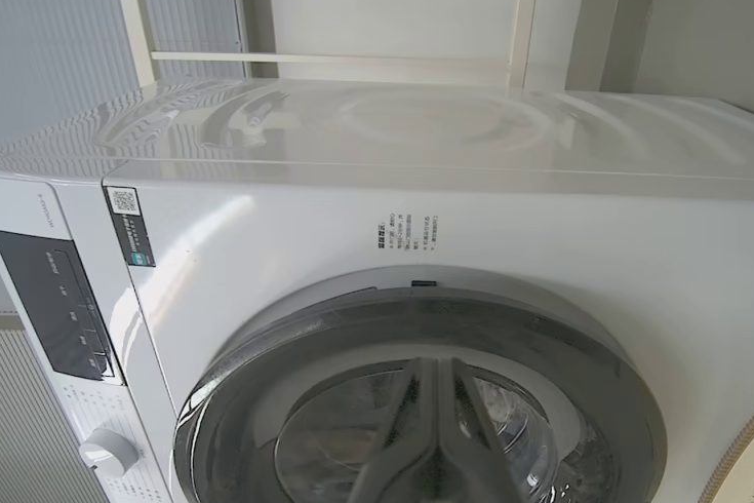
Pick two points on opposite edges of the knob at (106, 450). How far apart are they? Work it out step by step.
Physical size: about 5.2 cm
Edges: (89, 435), (128, 470)
Size in the image = sqrt((128 - 89)^2 + (470 - 435)^2) = 52 px
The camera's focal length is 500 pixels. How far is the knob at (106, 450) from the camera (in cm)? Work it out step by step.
Distance = focal length * physical size / size in the image = 500 * 5.2 / 52 = 50.0 cm
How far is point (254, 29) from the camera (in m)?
1.031
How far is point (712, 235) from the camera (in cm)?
37.9
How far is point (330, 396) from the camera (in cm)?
44.9
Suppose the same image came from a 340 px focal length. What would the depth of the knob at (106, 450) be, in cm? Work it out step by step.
Distance = focal length * physical size / size in the image = 340 * 5.2 / 52 = 34.0 cm
